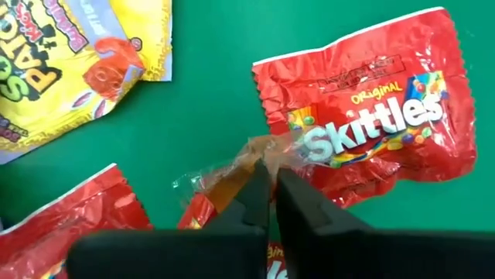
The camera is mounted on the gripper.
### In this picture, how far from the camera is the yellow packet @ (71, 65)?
9.5 cm.

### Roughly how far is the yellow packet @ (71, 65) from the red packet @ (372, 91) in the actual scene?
12.0 cm.

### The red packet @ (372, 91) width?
7.1 cm.

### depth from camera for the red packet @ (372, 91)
10.3 cm.

